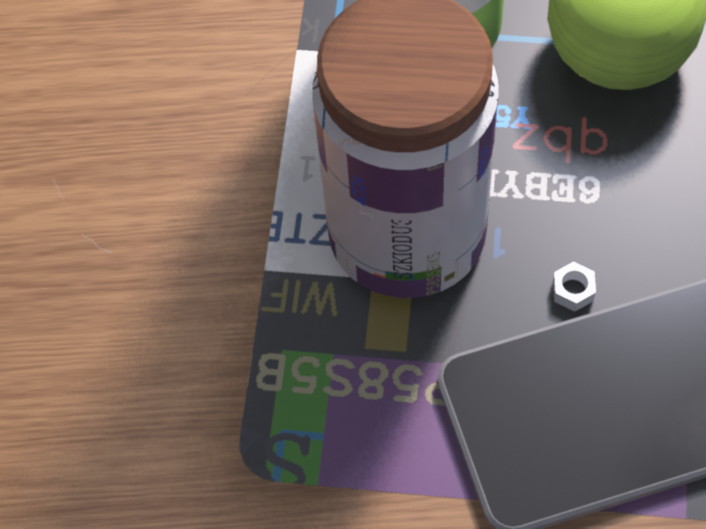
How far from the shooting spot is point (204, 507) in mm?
593

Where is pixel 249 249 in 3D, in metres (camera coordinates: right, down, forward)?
(-0.043, -0.006, 0.643)

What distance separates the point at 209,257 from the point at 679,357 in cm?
19.7

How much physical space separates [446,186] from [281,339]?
4.51 inches

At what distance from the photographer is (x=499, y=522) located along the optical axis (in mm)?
577

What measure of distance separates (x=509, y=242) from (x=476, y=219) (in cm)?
5.2

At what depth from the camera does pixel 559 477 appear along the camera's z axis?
0.58 meters

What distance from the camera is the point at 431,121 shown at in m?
0.52

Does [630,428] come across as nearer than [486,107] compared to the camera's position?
No

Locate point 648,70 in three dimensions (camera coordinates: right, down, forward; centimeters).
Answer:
(12.2, -8.0, 63.5)

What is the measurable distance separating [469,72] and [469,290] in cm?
13.1

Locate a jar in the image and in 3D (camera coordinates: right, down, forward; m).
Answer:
(406, 142), at (0.018, -0.041, 0.519)

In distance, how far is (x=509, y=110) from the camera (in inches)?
26.30

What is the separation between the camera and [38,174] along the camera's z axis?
66.3 centimetres

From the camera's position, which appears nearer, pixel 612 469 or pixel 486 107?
pixel 486 107

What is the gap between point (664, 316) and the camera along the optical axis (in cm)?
61.2

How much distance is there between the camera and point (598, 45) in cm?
62.9

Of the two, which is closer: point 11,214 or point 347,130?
point 347,130
